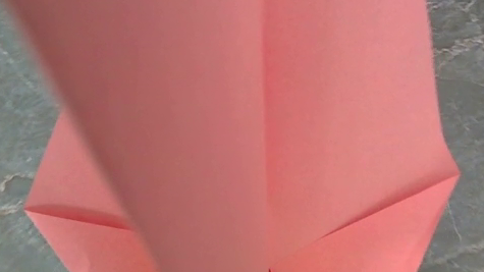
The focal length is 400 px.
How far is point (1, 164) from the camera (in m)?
0.126
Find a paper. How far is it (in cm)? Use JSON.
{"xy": [278, 62], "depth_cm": 10.8}
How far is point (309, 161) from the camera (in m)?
0.111
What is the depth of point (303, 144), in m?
0.110
